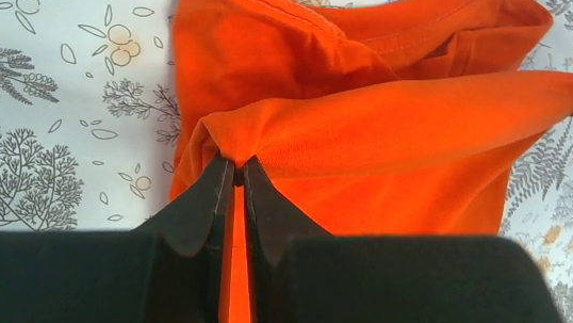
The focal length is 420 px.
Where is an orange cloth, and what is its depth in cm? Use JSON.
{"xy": [389, 115], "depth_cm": 16.4}
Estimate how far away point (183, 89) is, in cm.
19.0
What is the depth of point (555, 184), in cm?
36.4
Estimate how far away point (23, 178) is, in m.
0.180
